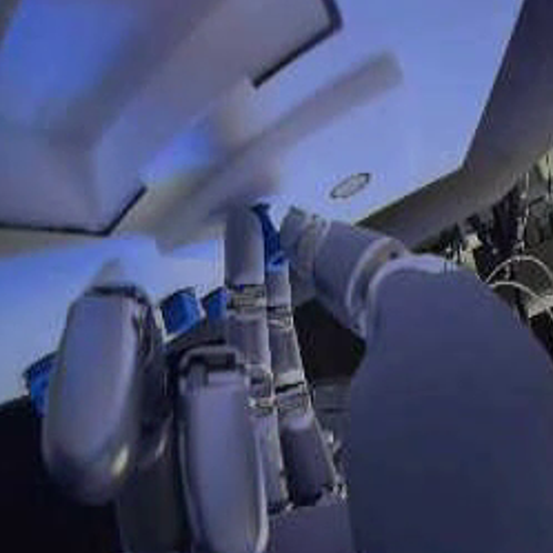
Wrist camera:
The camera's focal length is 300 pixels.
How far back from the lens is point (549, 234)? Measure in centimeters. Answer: 99.5 cm.
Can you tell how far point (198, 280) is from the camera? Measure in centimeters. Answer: 18.2 cm.
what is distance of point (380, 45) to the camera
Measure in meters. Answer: 0.075 m.
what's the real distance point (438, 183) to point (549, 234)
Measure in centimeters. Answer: 134.8 cm.
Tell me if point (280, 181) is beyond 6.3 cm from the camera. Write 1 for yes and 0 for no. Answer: 1
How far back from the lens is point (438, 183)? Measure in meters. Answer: 0.235 m.
